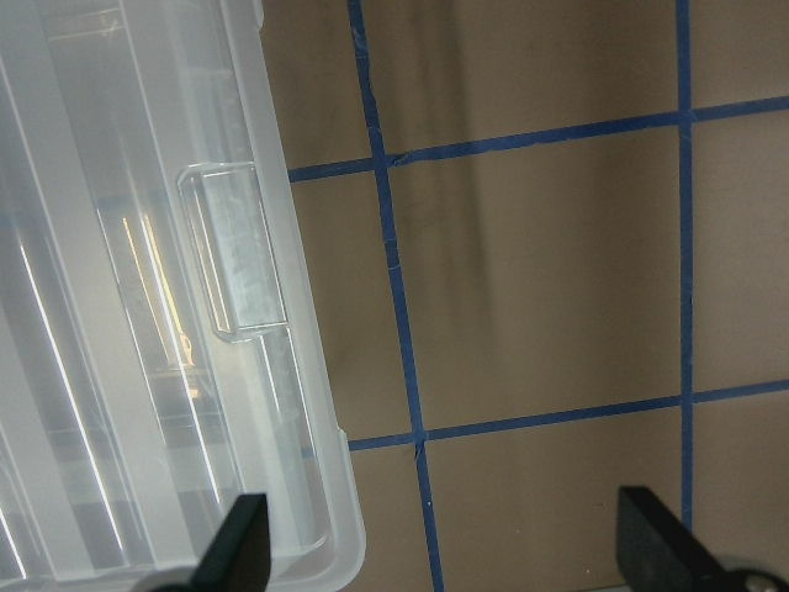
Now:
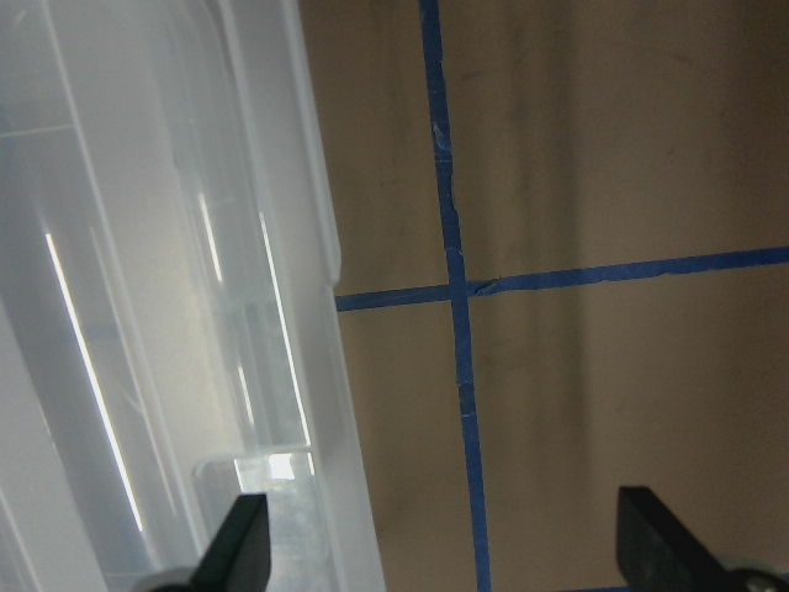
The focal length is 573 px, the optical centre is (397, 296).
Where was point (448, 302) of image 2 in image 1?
[372, 172]
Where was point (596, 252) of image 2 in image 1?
[482, 127]
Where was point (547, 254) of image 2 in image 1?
[446, 130]
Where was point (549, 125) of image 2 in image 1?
[439, 27]
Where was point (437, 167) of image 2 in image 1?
[357, 62]
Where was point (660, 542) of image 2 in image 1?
on the gripper
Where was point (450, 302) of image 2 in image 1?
[374, 172]
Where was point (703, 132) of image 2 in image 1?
[553, 30]
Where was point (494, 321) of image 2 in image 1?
[409, 187]
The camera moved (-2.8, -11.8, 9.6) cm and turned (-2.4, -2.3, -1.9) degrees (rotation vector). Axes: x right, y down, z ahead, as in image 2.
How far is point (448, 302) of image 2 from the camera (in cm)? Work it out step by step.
Same point in image 1: (372, 172)
Lens distortion: small
With the camera's turn undone = (372, 172) rotated by (2.4, 2.3, 1.9) degrees = (399, 146)
Disparity in y = 146 - 302 = -156 px
Pixels from centre = 146 - 296 = -150 px
Depth = (focal length * move down - pixels from centre * move ahead) / disparity = (573 * (-11.8) - (-150) * 9.6) / (-156) = (-6761.4 - (-1440)) / (-156) = -5321.4 / (-156) = 34.1 cm
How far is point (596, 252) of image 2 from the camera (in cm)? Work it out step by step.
Same point in image 1: (482, 127)
Lens distortion: small
With the camera's turn undone = (482, 127) rotated by (2.4, 2.3, 1.9) degrees = (513, 103)
Disparity in y = 103 - 252 = -149 px
Pixels from centre = 103 - 296 = -193 px
Depth = (focal length * move down - pixels from centre * move ahead) / disparity = (573 * (-11.8) - (-193) * 9.6) / (-149) = (-6761.4 - (-1852.8)) / (-149) = -4908.6 / (-149) = 32.9 cm
